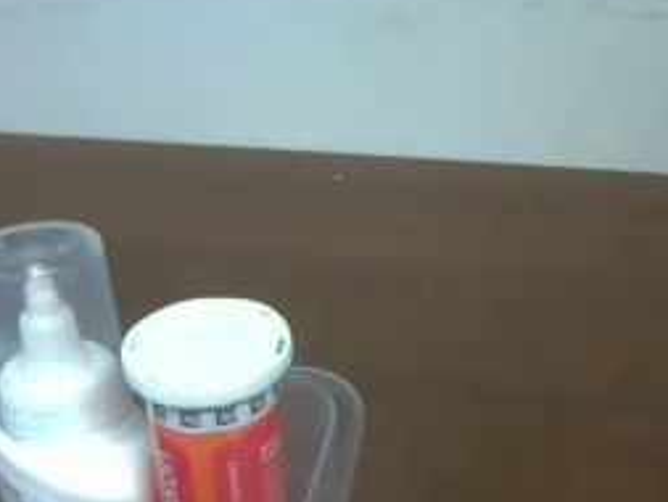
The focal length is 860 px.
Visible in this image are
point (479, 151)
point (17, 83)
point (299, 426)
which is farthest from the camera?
point (17, 83)

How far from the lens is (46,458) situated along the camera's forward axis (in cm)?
20.9

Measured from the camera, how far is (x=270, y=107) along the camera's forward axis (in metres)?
0.641

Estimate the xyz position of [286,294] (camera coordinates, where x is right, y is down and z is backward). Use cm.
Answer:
(-2.2, 2.3, -46.9)

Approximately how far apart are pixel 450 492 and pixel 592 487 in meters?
0.057

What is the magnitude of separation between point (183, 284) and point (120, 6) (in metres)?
0.245

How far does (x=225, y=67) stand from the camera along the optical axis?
0.635 meters

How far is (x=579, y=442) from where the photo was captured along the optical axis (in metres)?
0.351

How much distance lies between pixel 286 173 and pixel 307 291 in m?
0.160

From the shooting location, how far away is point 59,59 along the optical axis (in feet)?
2.162

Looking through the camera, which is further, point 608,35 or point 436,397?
point 608,35

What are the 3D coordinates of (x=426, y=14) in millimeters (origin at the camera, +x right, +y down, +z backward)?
(65, -162, -587)

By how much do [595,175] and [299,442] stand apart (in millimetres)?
419

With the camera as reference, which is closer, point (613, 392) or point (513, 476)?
point (513, 476)

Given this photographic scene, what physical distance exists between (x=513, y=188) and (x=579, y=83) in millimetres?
91

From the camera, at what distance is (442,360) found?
1.342ft

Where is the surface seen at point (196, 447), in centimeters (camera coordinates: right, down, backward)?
(-2.7, 4.0, -18.3)

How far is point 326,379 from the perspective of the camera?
9.43 inches

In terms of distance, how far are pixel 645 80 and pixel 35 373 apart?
484 millimetres

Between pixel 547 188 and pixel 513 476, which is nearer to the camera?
pixel 513 476

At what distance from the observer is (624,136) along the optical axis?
1.947ft

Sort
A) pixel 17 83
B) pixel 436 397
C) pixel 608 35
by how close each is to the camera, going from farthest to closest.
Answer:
pixel 17 83 → pixel 608 35 → pixel 436 397

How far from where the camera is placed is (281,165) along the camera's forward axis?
0.624 meters
